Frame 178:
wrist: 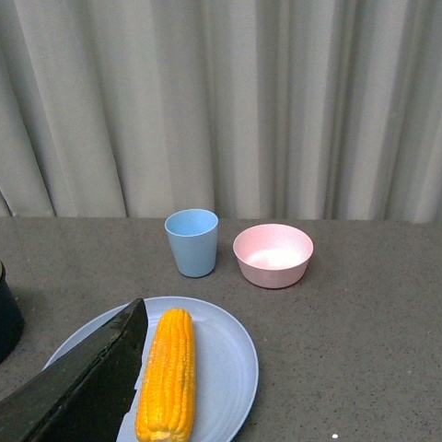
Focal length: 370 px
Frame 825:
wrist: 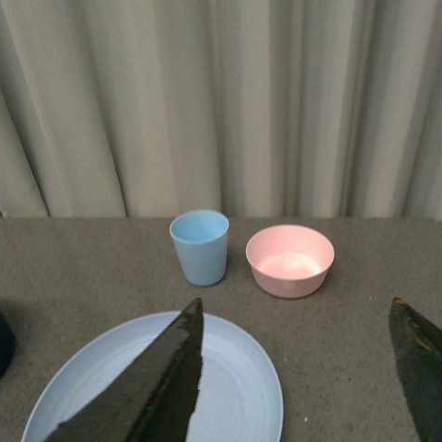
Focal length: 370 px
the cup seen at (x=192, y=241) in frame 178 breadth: 67 mm
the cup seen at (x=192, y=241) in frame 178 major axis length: 105 mm
